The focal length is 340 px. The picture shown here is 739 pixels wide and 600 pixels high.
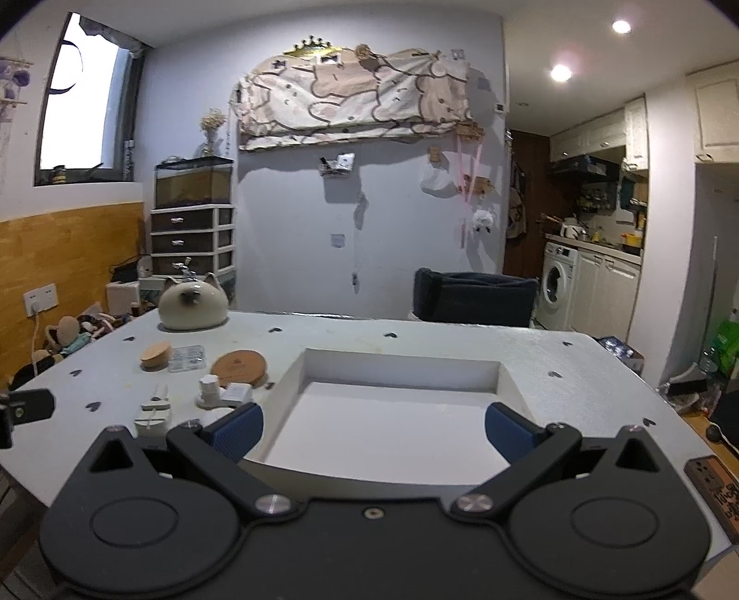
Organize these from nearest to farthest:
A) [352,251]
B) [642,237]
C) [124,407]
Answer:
[124,407] → [352,251] → [642,237]

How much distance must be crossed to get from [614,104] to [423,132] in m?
1.70

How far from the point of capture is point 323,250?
1.40m

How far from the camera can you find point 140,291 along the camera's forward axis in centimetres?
118.4

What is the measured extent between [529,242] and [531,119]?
1.25 meters

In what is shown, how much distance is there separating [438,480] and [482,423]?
0.426 ft

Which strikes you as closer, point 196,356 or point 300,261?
point 196,356

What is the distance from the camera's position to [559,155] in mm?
2773

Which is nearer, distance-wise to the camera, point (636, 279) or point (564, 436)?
point (564, 436)

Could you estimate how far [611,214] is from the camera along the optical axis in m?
2.52

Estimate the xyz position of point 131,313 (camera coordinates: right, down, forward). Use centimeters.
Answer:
(-102.5, -2.7, 116.7)

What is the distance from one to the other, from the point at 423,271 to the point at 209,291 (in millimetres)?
565

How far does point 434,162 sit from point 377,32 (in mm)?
655

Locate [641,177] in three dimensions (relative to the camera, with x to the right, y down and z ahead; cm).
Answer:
(185.4, -100.1, 173.2)

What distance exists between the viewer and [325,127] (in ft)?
3.91

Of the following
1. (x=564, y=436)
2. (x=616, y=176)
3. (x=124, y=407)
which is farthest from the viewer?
(x=616, y=176)

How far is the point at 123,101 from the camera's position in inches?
43.68

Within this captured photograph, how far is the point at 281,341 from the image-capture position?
2.261ft

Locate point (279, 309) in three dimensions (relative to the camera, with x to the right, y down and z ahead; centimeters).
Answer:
(-43.2, -5.0, 147.9)

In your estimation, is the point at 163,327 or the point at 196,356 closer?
the point at 196,356

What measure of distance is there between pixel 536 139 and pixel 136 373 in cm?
372.9

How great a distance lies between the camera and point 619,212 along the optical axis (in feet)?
7.79

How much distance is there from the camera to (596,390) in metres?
0.52
